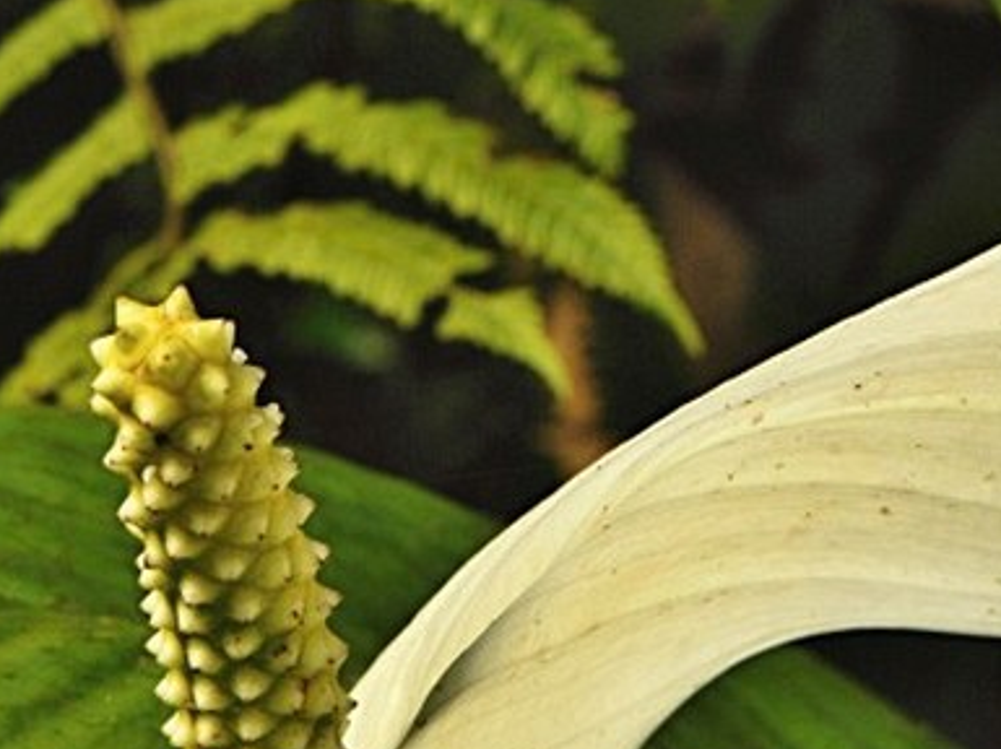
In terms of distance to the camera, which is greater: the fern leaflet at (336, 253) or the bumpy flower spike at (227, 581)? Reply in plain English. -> Looking at the fern leaflet at (336, 253) and the bumpy flower spike at (227, 581), the one further back is the fern leaflet.
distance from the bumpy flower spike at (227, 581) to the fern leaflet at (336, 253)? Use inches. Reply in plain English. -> The segment joining the bumpy flower spike at (227, 581) and the fern leaflet at (336, 253) has a length of 7.8 inches.
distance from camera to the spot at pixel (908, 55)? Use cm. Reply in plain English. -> From the viewpoint of this photo, the spot at pixel (908, 55) is 56.6 centimetres away.
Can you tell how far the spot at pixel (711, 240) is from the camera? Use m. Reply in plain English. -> The spot at pixel (711, 240) sits 0.571 metres from the camera.
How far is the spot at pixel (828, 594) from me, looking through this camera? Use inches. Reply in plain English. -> The camera sees the spot at pixel (828, 594) at a depth of 12.6 inches.
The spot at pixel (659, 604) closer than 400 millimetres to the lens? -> yes
